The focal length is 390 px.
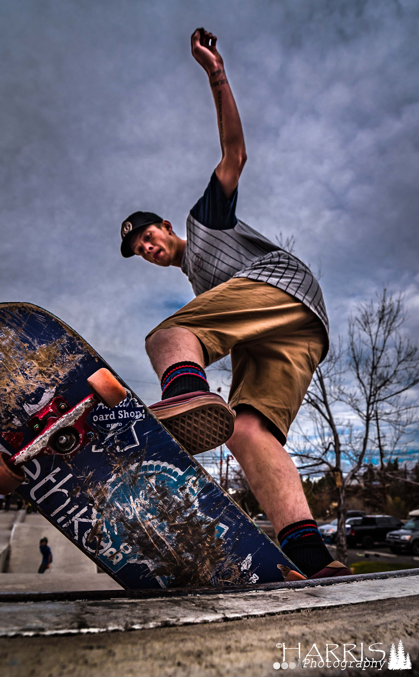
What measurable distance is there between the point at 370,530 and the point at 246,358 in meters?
18.3

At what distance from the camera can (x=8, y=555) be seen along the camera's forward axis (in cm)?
1134

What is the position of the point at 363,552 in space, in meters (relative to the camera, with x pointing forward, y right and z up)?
(14.86, 5.84, -8.13)

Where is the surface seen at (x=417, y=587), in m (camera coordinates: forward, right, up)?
(0.94, 0.50, -0.60)

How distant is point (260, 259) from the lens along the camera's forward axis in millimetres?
1818

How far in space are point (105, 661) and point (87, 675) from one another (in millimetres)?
33

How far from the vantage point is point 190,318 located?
1457mm

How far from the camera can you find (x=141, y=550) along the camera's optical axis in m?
1.06

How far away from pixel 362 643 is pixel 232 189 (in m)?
1.75

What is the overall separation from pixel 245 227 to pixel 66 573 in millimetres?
11394

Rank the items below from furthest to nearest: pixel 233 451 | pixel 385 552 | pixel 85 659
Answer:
1. pixel 385 552
2. pixel 233 451
3. pixel 85 659

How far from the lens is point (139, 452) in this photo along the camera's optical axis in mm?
1082

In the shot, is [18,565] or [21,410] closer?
[21,410]

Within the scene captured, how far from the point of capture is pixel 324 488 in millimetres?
21234

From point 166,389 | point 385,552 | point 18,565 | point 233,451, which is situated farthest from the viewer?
point 385,552

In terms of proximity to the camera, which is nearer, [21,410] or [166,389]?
[21,410]

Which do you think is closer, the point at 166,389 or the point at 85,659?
the point at 85,659

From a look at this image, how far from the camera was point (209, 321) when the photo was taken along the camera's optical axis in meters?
1.47

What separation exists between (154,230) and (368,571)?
33.4 ft

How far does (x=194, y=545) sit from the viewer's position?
109 centimetres

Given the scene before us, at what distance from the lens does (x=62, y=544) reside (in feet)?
44.4

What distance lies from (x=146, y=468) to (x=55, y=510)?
0.27 m

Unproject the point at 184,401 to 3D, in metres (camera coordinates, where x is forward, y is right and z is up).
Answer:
(1.13, -0.07, -0.18)
